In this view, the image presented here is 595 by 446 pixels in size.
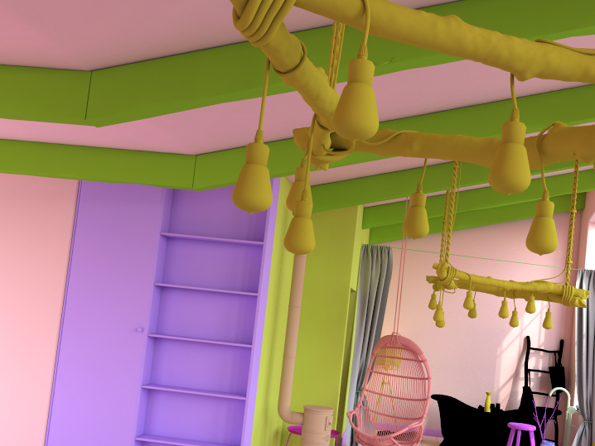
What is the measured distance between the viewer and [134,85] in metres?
4.04

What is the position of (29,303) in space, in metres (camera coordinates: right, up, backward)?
(-2.50, -0.75, -6.95)

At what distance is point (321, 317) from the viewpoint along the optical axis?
873 centimetres

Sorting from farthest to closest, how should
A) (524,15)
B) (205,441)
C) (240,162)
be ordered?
(205,441), (240,162), (524,15)

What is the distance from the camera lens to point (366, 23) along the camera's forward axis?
1.63 metres

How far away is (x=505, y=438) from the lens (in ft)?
33.2

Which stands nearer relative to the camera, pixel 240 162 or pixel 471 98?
pixel 471 98

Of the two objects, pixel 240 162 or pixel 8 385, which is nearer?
pixel 240 162

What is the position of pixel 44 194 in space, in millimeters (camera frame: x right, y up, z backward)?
(-2381, 261, -7074)

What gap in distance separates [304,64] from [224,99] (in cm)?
216

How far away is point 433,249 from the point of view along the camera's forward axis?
11.9 meters

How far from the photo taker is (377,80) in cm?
490

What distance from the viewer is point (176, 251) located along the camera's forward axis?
7058 mm

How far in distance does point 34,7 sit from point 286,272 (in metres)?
4.93

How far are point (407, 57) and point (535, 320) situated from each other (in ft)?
28.3

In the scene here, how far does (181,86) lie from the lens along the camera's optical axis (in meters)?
4.00

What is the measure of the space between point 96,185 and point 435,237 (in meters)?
6.43

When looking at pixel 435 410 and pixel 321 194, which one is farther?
pixel 435 410

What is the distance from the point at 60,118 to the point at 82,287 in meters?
3.08

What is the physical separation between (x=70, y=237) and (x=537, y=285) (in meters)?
4.48

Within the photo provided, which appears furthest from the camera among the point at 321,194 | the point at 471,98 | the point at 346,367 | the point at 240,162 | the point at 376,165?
the point at 346,367

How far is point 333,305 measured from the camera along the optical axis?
344 inches

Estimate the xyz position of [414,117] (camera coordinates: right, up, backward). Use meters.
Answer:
(0.93, 0.84, -5.85)
